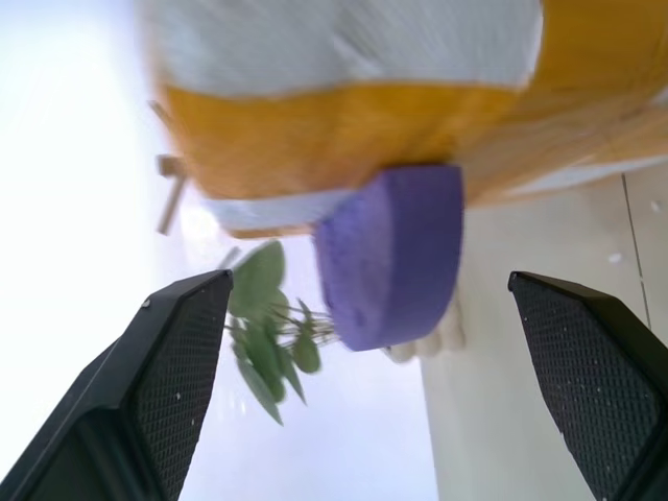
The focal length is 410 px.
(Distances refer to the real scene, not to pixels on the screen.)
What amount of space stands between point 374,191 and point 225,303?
4.2cm

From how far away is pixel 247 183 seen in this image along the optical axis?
0.285 feet

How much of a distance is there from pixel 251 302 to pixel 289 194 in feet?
1.097

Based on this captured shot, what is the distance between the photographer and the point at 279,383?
396 mm

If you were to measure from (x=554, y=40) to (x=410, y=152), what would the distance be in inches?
1.18

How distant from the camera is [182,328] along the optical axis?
73mm

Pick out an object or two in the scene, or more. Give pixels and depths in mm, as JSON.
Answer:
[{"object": "box", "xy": [344, 104], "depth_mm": 66}]

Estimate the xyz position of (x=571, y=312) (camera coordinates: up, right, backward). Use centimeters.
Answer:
(-1.2, 4.6, -8.0)

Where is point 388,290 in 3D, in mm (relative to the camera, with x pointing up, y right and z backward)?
(-9, 12, -94)

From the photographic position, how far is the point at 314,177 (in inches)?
3.41

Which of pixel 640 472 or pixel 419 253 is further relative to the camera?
pixel 419 253

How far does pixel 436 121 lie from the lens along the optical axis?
0.241ft

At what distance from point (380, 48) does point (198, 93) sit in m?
0.028

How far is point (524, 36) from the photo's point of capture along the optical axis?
63mm

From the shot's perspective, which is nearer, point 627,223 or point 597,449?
point 597,449

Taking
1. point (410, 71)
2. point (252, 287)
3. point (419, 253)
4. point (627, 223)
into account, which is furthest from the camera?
point (252, 287)

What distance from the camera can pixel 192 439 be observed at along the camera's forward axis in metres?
0.076

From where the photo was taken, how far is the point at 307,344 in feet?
1.335
